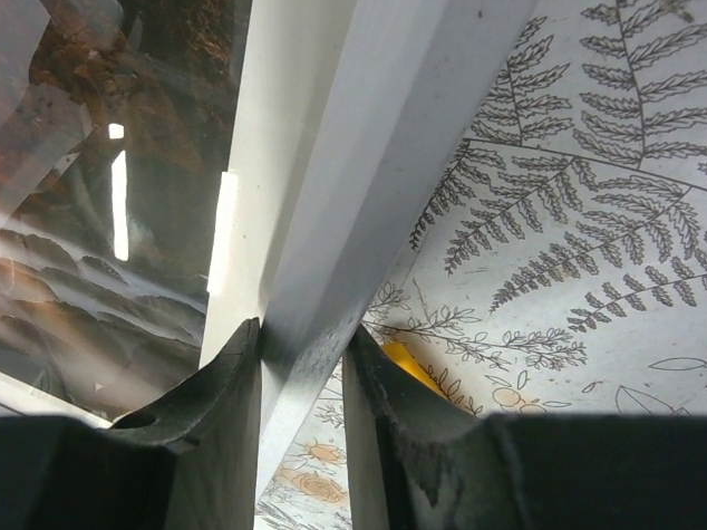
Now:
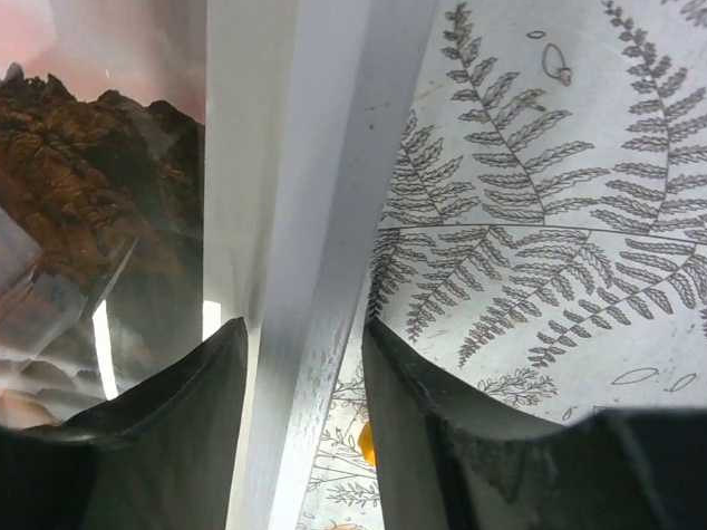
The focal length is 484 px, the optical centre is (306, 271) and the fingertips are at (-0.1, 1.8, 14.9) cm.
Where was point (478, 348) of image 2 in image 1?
[516, 296]
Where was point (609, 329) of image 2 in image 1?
[669, 307]
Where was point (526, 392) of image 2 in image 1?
[553, 354]
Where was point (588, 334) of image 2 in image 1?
[643, 306]
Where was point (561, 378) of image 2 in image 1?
[595, 348]
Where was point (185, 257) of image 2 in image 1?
[209, 152]
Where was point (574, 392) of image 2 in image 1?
[605, 366]
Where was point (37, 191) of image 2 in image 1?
[47, 43]
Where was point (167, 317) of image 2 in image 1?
[182, 216]
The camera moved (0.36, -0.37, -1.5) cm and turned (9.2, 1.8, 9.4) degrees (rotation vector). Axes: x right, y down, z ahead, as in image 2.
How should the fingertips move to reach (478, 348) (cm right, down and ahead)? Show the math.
Same point in image 1: (516, 296)
Lens distortion: small
With the camera's turn undone = (516, 296) rotated by (-9.2, -1.8, -9.4) degrees = (509, 340)
Disparity in x = 509 - 478 = 31 px
Pixels from centre = 509 - 306 = 203 px
Depth = (focal length · move right - pixels from centre · move ahead) / disparity = (484 · 0.36 - 203 · (-1.5)) / 31 = (174.24 - (-304.5)) / 31 = 478.74 / 31 = 15.4 cm
Right of the camera = (x - centre x) · depth / focal length = (478 - 306) · 15.4 / 484 = 5.5 cm
Down from the camera = (y - centre y) · depth / focal length = (348 - 271) · 15.4 / 484 = 2.4 cm
Offset = (right, down, depth) - fingertips = (5.5, 2.4, 15.4) - (-0.1, 1.8, 14.9) = (5.6, 0.6, 0.5) cm
If I closed now, would that point be between the fingertips? no
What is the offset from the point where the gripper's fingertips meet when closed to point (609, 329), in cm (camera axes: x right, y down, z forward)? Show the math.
Same point in image 1: (669, 307)
Lens distortion: small
With the camera's turn undone = (669, 307) rotated by (-9.2, -1.8, -9.4) degrees = (658, 326)
Disparity in x = 658 - 609 = 49 px
Pixels from centre = 658 - 306 = 352 px
Depth = (focal length · move right - pixels from centre · move ahead) / disparity = (484 · 0.36 - 352 · (-1.5)) / 49 = (174.24 - (-528)) / 49 = 702.24 / 49 = 14.3 cm
Right of the camera = (x - centre x) · depth / focal length = (609 - 306) · 14.3 / 484 = 9.0 cm
Down from the camera = (y - centre y) · depth / focal length = (329 - 271) · 14.3 / 484 = 1.7 cm
Offset = (right, down, depth) - fingertips = (9.0, 1.7, 14.3) - (-0.1, 1.8, 14.9) = (9.1, -0.1, -0.6) cm
If I closed now, would that point be between the fingertips? no
